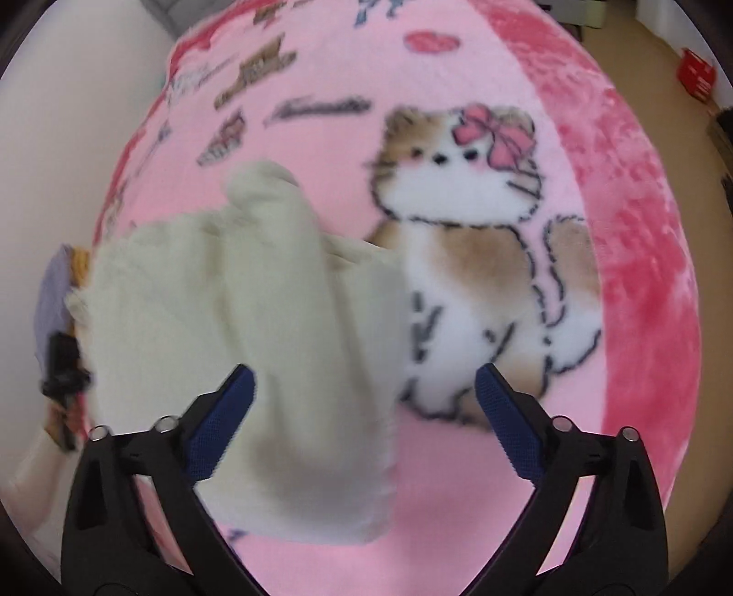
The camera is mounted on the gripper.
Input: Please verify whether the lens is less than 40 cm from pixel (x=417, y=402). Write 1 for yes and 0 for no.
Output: 1
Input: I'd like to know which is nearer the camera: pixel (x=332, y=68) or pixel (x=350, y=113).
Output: Pixel (x=350, y=113).
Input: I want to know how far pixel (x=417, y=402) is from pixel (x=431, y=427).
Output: Estimated: 2.1 cm.
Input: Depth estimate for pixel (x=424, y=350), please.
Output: Estimated at 18.9 cm.
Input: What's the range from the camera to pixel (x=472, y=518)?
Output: About 14.3 cm from the camera.
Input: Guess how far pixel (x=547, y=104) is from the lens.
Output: Maybe 19.9 cm.
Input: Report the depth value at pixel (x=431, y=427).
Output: It's 17.4 cm away.
